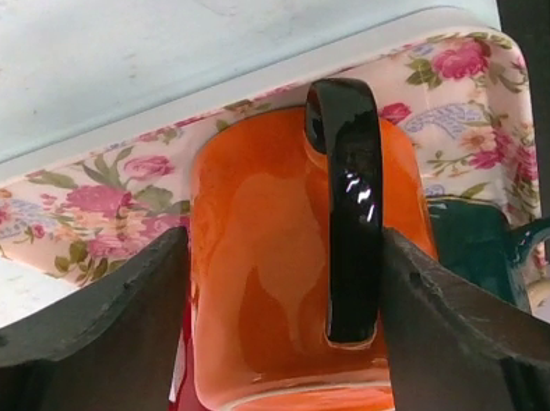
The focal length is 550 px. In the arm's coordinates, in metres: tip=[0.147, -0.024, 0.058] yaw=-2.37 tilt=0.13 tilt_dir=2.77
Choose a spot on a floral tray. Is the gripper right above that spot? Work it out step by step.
Floral tray: pixel (116, 201)
Where the gripper would land: (281, 234)
Gap right in the image ≈ -0.068 m
Gap up in the image ≈ -0.062 m, after correcting for the viewing angle (in raw pixels, the point is above the landing spot)
Image right, in the arm's axes = (cos(yaw), sin(yaw)) = (cos(-2.37), sin(-2.37)) = (-0.717, -0.697)
Image up, in the arm's axes = (-sin(yaw), cos(yaw)) = (0.697, -0.717)
Move = gap right × image right + gap up × image up = -0.068 × (-0.717, -0.697) + (-0.062) × (0.697, -0.717) = (0.006, 0.092) m
New position = tip + move = (0.147, -0.024) + (0.006, 0.092) = (0.153, 0.068) m
Distance to move = √(0.006² + 0.092²) = 0.092 m
Lined up (within 0.02 m)? 0.092 ≥ 0.02, so no
